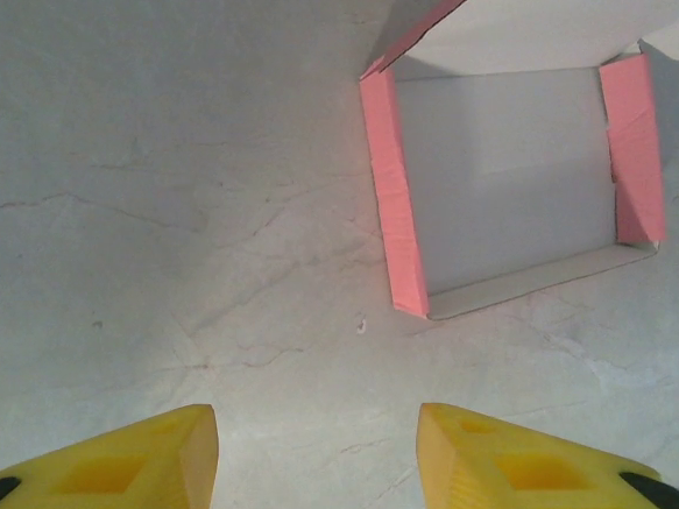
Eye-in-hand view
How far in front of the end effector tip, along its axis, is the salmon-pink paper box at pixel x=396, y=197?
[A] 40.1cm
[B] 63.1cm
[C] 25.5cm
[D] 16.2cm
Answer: D
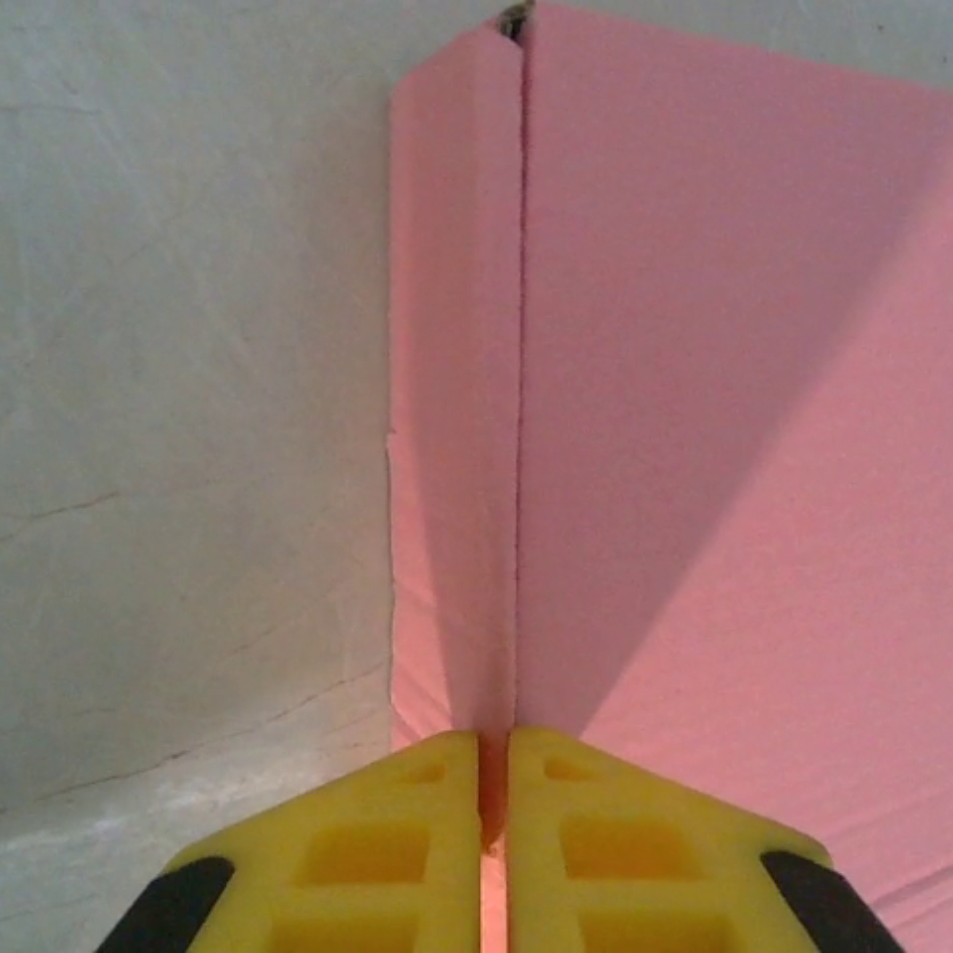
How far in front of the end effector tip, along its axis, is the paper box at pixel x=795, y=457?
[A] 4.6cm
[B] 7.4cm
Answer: A
